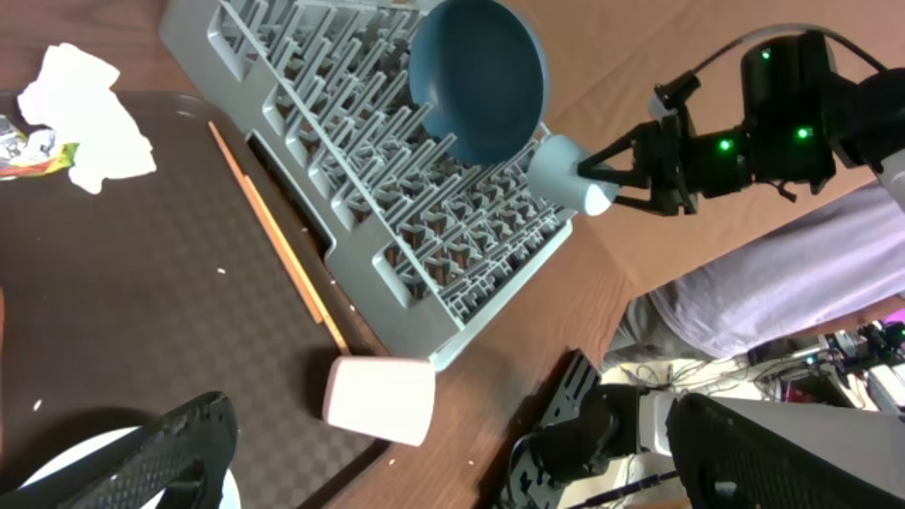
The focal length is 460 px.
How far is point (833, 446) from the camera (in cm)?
34.8
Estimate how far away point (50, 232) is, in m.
0.34
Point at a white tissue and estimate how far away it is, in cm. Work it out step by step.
Pixel: (67, 101)
Opposite edges: (49, 46), (107, 177)
Apparent span = √((107 - 49)² + (177 - 46)²) = 143 px
Physical span ≈ 11.4 cm
Distance = focal length · physical span / apparent span = 460 · 11.4 / 143 = 36.7 cm
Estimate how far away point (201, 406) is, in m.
0.08
